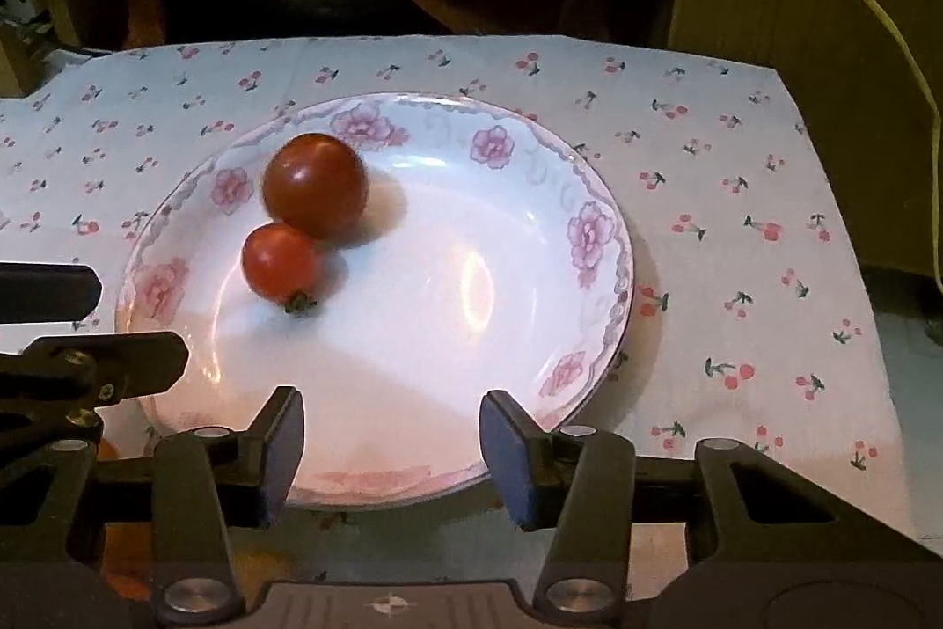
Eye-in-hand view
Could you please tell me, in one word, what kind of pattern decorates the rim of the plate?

Floral

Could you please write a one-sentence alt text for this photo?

A robotic gripper reaches toward a decorated white plate holding a dark red tomato and a smaller bright red one on a cherry-print tablecloth.

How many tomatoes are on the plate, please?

Two tomatoes

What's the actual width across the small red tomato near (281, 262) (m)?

Close to 0.031 metres.

